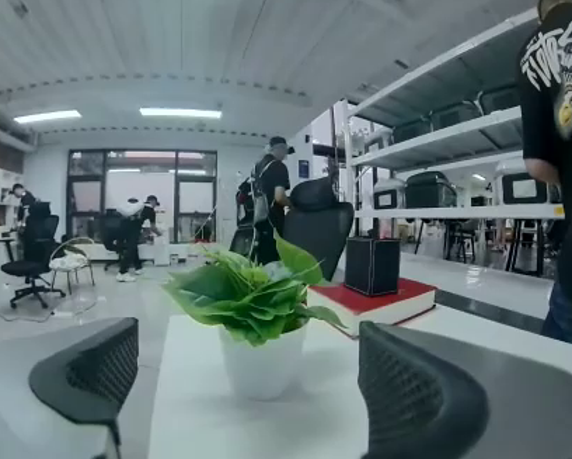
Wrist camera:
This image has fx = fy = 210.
Pixel (286, 23) has a depth from the camera of 5.6 ft.
Pixel (325, 66) has a depth from the camera of 8.1 ft.
Pixel (274, 28) has a depth from the camera of 5.8 ft.
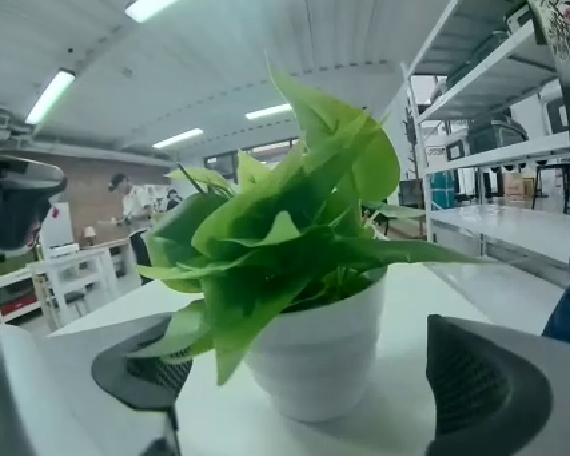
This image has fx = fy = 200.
Pixel (159, 83) has a depth from the camera of 8.1 ft.
Pixel (382, 63) has a depth from the camera of 8.3 ft.
Pixel (251, 96) has a depth from the camera of 10.9 ft.
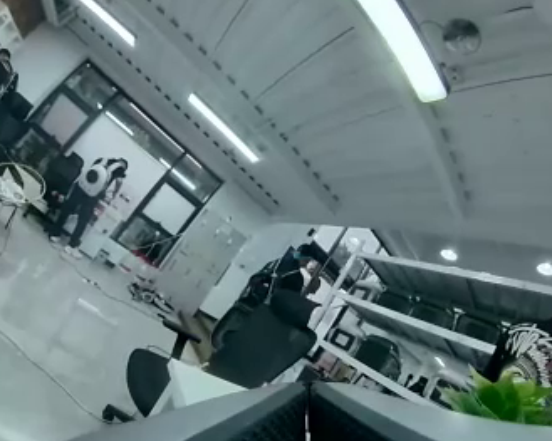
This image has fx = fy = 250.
Pixel (86, 153) has a depth from the camera of 13.7 ft.
Pixel (250, 188) has a depth from the camera of 17.6 ft.
Pixel (319, 74) has a depth from the camera of 7.6 ft.
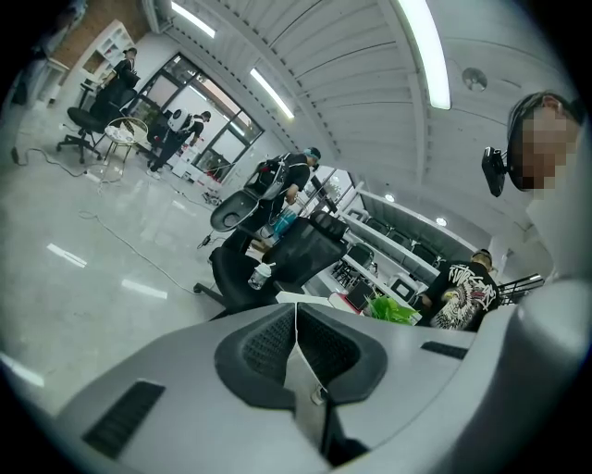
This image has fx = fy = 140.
Pixel (211, 124) has a depth from the camera of 10.3 ft.
Pixel (191, 293) has a depth from the camera of 3.1 ft.
Pixel (170, 306) has a depth from the camera of 2.4 ft.
